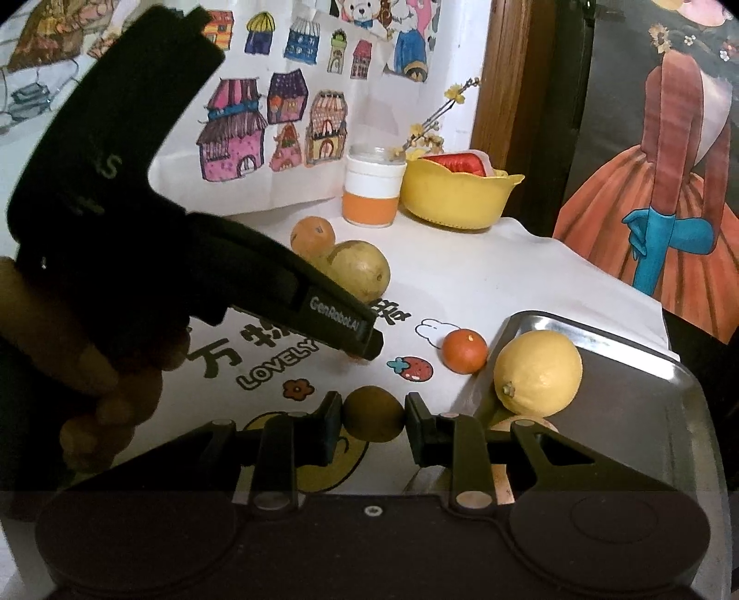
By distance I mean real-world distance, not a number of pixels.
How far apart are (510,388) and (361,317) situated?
108 millimetres

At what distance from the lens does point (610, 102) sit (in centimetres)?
52.3

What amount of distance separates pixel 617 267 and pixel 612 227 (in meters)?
0.10

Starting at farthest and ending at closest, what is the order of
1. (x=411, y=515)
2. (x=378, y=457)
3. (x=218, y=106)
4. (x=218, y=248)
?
(x=218, y=106) > (x=378, y=457) > (x=218, y=248) > (x=411, y=515)

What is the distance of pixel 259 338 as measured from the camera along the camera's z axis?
23.8 cm

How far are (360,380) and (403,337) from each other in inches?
2.36

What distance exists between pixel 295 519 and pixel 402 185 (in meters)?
0.51

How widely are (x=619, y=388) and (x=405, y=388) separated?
0.18 metres

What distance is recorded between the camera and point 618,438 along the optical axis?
18.1 cm

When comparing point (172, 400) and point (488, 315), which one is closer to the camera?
point (172, 400)

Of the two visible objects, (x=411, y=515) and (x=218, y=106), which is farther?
(x=218, y=106)

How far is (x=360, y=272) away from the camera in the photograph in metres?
0.26

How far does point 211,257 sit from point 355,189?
388mm

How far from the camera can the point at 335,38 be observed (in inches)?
12.82

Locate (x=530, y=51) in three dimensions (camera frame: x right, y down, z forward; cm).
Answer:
(29.6, -50.1, 45.3)

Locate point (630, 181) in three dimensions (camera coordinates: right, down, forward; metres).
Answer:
(0.585, -0.311, 0.578)

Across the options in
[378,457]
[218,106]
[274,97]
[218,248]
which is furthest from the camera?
[274,97]

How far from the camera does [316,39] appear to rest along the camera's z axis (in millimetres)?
307

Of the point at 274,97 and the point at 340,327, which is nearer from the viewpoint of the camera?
the point at 340,327

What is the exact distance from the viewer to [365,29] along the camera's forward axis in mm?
349

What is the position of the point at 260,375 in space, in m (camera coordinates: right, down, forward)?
(-0.070, 0.036, 0.207)

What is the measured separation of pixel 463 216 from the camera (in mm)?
474

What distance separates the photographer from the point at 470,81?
39.8 centimetres
